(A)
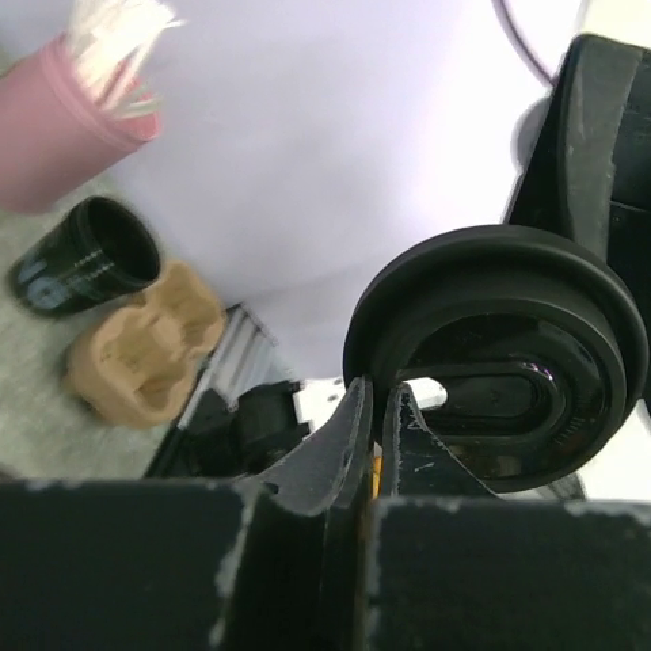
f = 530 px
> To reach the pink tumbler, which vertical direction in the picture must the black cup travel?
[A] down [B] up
B
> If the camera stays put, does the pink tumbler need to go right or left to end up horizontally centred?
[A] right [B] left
A
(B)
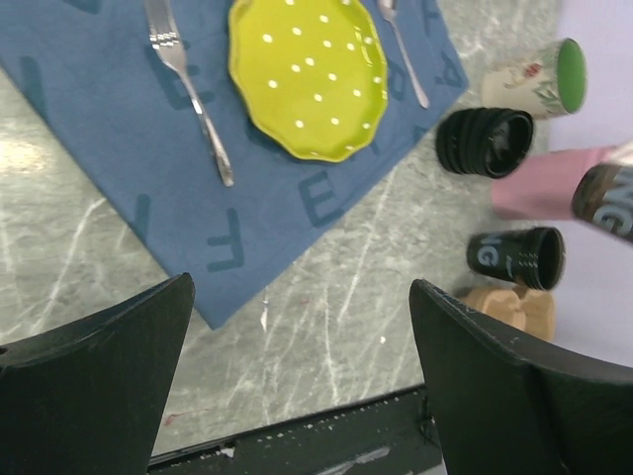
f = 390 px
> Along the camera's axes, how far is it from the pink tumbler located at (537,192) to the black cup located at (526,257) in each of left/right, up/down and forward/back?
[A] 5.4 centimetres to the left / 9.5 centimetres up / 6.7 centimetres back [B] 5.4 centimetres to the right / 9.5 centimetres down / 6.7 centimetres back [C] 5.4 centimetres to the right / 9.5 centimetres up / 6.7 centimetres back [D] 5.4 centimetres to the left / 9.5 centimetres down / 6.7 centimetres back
D
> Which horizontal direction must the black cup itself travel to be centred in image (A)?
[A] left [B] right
B
